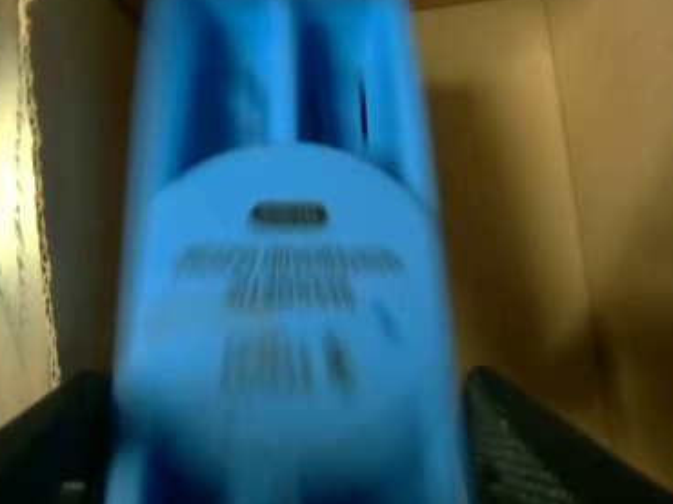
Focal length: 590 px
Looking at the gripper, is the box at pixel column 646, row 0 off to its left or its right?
Right
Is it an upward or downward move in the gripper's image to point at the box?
Up
